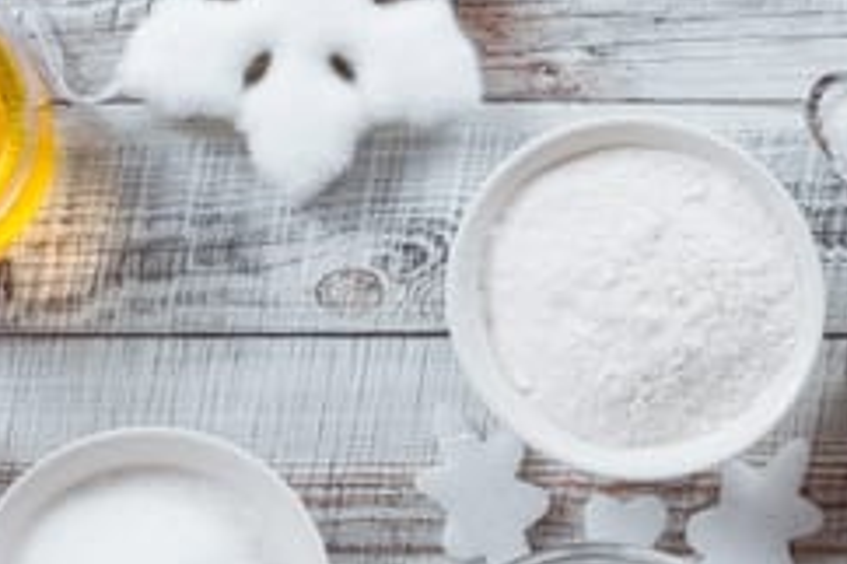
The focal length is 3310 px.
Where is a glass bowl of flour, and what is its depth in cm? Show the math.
Pixel: (635, 299)
Edges: (456, 239), (817, 359)
Apparent size = √((817 − 456)² + (359 − 239)²) = 380 px
True size ≈ 9.4 cm
Depth = focal length × true size / apparent size = 3310 × 9.4 / 380 = 81.9 cm
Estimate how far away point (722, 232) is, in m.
0.821
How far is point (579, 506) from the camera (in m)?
0.849
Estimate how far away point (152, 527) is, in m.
0.813
